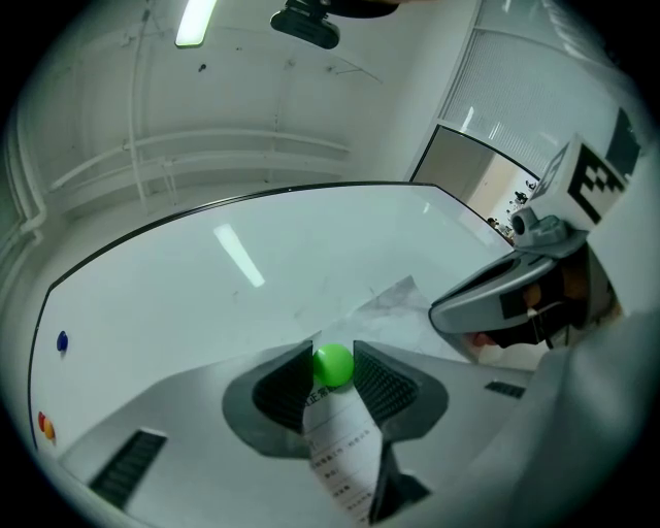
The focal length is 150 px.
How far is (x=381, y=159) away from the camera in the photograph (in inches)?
61.53

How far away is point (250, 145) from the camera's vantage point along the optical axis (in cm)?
132.4

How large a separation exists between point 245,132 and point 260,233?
5.907ft

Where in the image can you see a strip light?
[196, 21]

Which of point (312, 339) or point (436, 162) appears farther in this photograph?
point (436, 162)

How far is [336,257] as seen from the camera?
0.569ft

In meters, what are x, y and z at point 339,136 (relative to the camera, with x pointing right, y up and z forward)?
(0.106, 1.758, 1.793)

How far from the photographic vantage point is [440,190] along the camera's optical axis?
0.457 metres

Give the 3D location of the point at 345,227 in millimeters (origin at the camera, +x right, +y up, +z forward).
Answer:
(19, 51, 213)

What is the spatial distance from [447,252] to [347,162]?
2.237 meters

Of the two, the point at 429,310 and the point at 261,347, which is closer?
the point at 261,347

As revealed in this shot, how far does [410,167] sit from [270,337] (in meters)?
1.823

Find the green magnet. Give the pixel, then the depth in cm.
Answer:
(333, 368), 9.1 cm

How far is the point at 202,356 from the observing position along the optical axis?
87 millimetres

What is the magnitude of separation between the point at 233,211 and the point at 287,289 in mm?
158

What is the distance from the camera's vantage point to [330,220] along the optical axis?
0.218 metres

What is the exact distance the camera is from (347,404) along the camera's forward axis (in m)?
0.087

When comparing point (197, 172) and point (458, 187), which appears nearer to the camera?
point (197, 172)

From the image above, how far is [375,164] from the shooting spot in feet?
5.368
